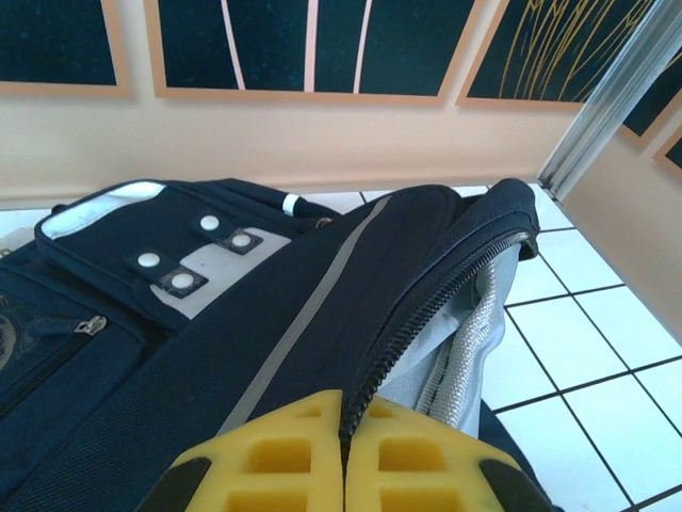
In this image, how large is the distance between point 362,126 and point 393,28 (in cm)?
11.4

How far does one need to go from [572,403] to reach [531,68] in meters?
0.40

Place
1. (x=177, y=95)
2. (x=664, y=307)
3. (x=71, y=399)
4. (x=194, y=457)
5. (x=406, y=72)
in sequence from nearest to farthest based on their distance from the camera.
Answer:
1. (x=194, y=457)
2. (x=71, y=399)
3. (x=177, y=95)
4. (x=406, y=72)
5. (x=664, y=307)

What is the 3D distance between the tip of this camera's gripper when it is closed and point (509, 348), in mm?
375

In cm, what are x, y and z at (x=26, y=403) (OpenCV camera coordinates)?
(-19.4, 9.0, 25.8)

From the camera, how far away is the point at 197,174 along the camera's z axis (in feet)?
1.59

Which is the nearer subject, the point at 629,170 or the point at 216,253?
the point at 216,253

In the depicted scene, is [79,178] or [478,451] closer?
[478,451]

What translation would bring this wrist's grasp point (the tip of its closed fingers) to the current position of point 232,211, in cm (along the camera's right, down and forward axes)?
(-10.1, -7.8, 30.1)

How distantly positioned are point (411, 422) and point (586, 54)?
623 mm

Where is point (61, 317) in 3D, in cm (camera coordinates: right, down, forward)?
(-20.4, 4.3, 30.6)

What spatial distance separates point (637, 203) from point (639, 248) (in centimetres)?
6.2

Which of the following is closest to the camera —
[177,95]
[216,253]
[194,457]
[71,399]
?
[194,457]

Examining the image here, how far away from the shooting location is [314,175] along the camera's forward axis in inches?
21.36

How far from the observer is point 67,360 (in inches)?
11.30

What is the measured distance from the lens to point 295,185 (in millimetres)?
537

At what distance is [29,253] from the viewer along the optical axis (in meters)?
0.33

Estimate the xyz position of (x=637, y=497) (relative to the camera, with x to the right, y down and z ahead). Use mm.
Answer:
(248, 198, 347)

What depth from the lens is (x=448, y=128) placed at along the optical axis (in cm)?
55.6

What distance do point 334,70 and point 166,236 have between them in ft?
0.80

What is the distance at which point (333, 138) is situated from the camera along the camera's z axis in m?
0.51

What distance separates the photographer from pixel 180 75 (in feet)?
1.31

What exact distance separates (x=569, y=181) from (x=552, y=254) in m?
0.20

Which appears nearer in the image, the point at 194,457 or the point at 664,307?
the point at 194,457

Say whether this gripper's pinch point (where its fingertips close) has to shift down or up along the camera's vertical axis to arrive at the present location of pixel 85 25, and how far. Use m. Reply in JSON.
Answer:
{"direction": "up", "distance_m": 0.227}

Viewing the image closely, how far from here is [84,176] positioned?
44.1 centimetres

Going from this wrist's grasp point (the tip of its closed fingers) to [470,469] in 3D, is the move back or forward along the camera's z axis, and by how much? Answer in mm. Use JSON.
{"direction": "back", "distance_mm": 32}
